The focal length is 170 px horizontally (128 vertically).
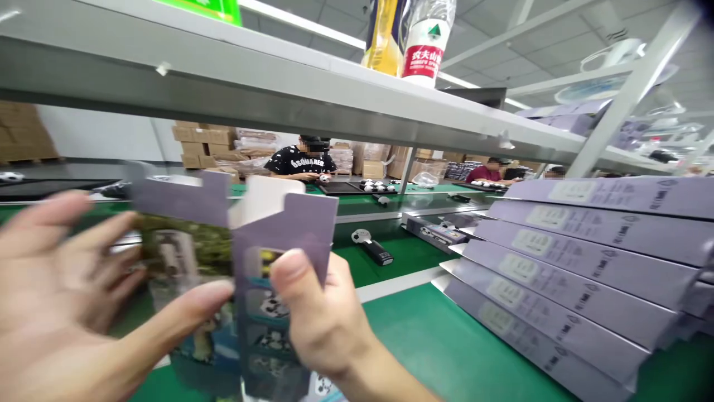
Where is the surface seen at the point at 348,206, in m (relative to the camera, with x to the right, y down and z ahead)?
(-0.088, 0.069, 1.074)

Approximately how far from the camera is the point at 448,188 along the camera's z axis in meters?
2.010

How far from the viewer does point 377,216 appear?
80.9cm

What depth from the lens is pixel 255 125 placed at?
101.5 centimetres

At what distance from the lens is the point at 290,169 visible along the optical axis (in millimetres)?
1343

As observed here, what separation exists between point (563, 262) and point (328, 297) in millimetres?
376

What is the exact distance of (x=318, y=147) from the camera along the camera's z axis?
4.078 feet

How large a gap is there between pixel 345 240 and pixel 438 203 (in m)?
1.315

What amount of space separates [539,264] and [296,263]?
401 millimetres

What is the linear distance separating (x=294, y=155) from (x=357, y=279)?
1.230 metres

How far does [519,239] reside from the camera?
1.074ft

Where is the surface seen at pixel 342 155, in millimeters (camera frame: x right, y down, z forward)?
(-655, -1827, 5638)

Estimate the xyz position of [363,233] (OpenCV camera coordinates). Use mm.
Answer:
(3, 155, 574)

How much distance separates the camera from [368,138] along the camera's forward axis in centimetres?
116.9

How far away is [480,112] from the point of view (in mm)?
314

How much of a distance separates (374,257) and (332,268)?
391 mm

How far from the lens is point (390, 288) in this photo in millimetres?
384
